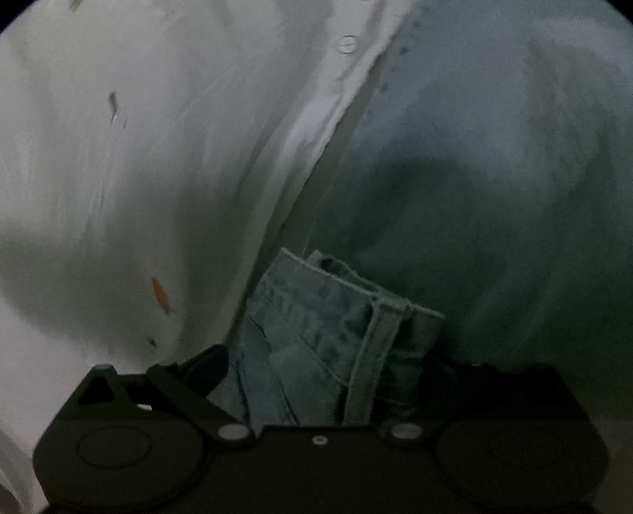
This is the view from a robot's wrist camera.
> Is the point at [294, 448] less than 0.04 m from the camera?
No
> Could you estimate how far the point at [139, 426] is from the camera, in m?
Roughly 0.051 m
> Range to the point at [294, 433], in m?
Roughly 0.057 m
